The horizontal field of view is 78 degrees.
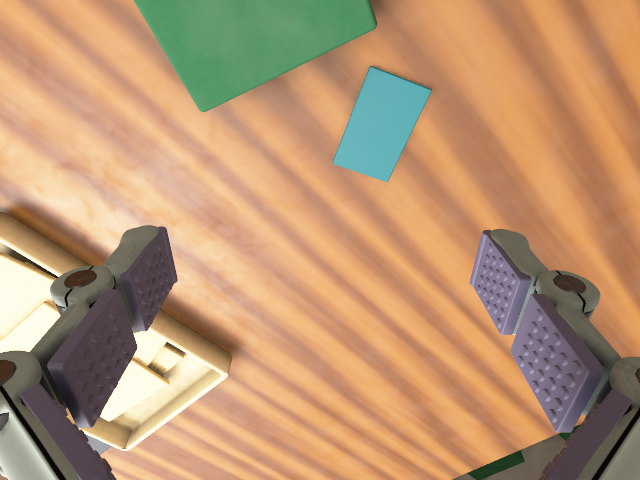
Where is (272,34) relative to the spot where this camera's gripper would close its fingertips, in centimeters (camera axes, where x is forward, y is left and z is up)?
(14.3, 3.5, 15.2)

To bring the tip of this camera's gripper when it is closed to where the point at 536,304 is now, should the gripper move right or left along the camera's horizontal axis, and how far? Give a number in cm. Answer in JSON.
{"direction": "right", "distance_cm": 5.4}

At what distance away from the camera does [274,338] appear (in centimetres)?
52.3

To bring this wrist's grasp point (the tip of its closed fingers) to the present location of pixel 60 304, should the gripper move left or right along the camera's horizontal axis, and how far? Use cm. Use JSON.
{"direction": "left", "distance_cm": 6.8}

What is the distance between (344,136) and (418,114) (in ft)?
0.23

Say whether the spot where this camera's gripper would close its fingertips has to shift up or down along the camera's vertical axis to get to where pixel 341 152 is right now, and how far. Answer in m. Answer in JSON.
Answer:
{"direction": "up", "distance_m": 0.089}

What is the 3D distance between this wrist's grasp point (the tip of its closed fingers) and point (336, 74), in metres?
0.26

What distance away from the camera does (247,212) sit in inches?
16.65

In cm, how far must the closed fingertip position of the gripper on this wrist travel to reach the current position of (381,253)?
31.6

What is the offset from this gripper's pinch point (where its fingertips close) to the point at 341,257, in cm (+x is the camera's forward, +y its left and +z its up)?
(31.3, -2.3, -1.5)

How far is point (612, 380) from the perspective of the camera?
82 mm

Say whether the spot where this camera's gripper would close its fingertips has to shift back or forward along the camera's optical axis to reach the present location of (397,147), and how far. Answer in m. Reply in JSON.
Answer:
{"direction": "forward", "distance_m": 0.240}

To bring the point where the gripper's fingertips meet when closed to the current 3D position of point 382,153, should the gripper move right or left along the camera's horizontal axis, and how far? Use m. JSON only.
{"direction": "right", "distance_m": 0.059}

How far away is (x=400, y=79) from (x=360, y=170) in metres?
0.09

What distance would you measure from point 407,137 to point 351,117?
57mm

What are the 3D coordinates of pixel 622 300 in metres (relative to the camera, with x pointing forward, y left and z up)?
(0.481, -0.367, -0.073)

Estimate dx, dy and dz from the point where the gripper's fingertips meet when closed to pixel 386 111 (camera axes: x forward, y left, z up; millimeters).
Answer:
(222, -59, 122)

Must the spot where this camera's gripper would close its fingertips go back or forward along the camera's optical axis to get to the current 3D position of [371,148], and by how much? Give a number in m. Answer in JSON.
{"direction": "forward", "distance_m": 0.240}

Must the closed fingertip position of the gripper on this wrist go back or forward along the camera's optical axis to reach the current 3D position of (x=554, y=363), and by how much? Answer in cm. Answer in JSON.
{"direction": "back", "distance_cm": 4.5}

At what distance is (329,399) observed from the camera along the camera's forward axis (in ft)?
1.94
